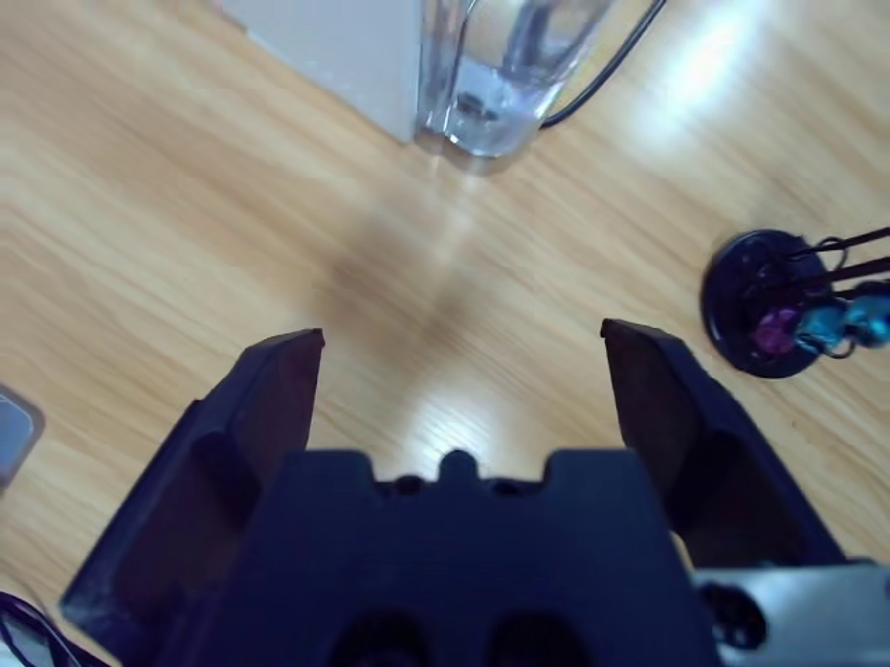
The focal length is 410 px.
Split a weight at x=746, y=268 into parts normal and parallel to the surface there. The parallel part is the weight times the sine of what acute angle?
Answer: 3°
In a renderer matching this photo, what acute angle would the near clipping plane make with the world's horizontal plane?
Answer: 7°
